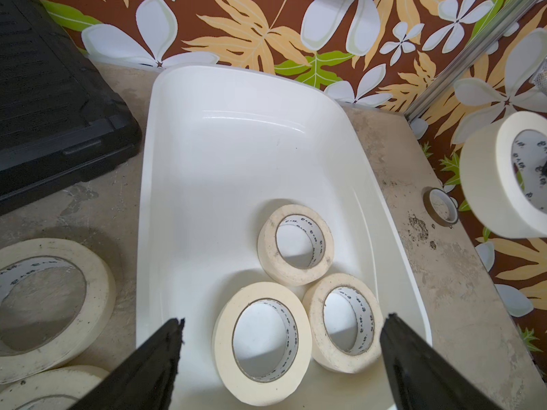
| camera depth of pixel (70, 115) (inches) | 11 |
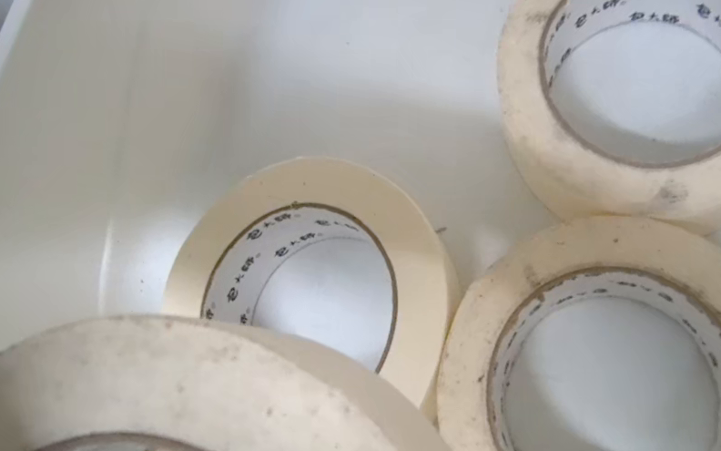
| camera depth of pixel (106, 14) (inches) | 11 |
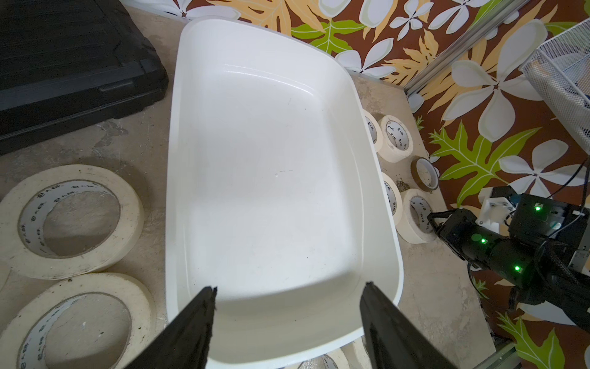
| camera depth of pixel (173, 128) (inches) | 10 |
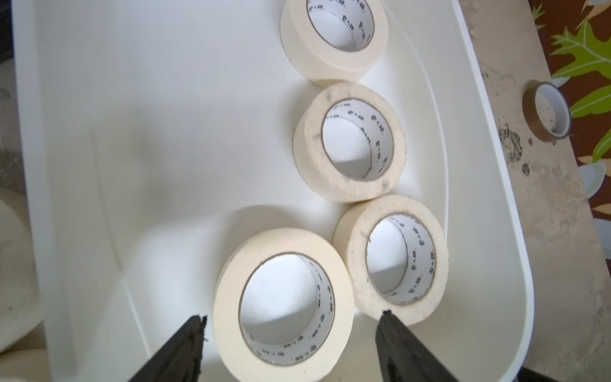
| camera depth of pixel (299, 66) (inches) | 10 |
